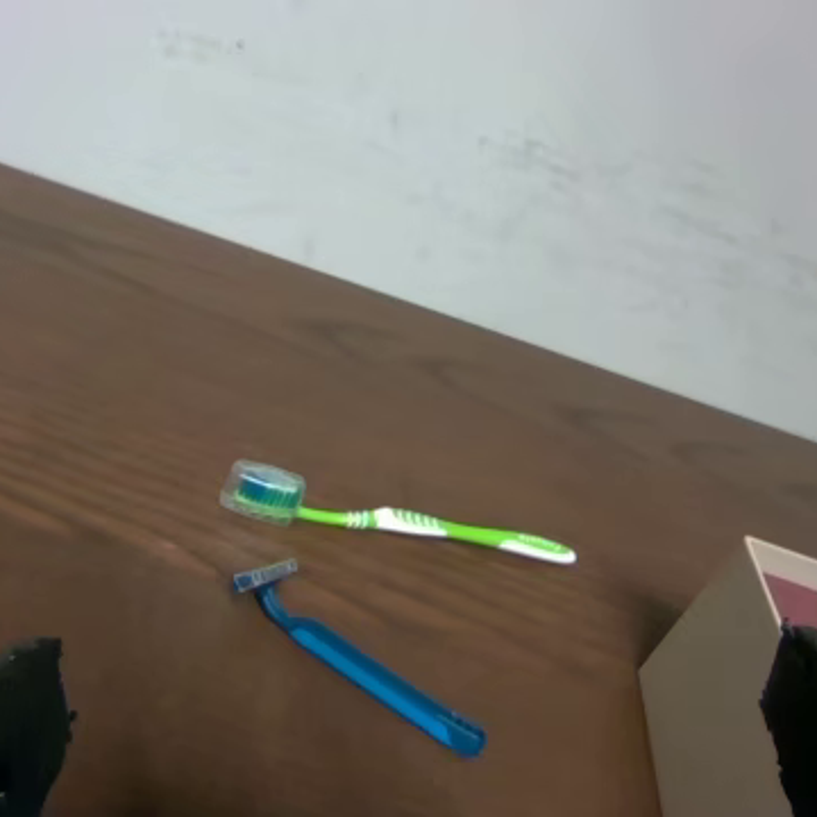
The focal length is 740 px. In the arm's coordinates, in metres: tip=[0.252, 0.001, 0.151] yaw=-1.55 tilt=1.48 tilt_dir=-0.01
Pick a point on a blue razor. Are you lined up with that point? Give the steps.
Blue razor: pixel (434, 718)
Spot straight below the gripper: below the image
Offset right in the image ≈ 0.071 m
Offset up in the image ≈ 0.115 m
Image right, in the arm's axes = (cos(yaw), sin(yaw)) = (cos(-1.55), sin(-1.55)) = (0.021, -1.000)
Image up, in the arm's axes = (-sin(yaw), cos(yaw)) = (1.000, 0.021)
Move = offset right * image right + offset up * image up = 0.071 * (0.021, -1.000) + 0.115 * (1.000, 0.021) = (0.116, -0.069) m
New position = tip + move = (0.252, 0.001) + (0.116, -0.069) = (0.368, -0.068) m
Length of the move = sqrt(0.116^2 + (-0.069)^2) = 0.135 m
Lined up (within 0.02 m)? 0.135 >= 0.02, so no
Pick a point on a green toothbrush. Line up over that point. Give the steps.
Green toothbrush: pixel (264, 489)
Spot straight below the gripper: below the image
Offset right in the image ≈ -0.014 m
Offset up in the image ≈ 0.207 m
Image right, in the arm's axes = (cos(yaw), sin(yaw)) = (cos(-1.55), sin(-1.55)) = (0.021, -1.000)
Image up, in the arm's axes = (-sin(yaw), cos(yaw)) = (1.000, 0.021)
Move = offset right * image right + offset up * image up = -0.014 * (0.021, -1.000) + 0.207 * (1.000, 0.021) = (0.207, 0.018) m
New position = tip + move = (0.252, 0.001) + (0.207, 0.018) = (0.459, 0.019) m
Length of the move = sqrt(0.207^2 + 0.018^2) = 0.208 m
Already lined up (within 0.02 m)? 0.208 >= 0.02, so no
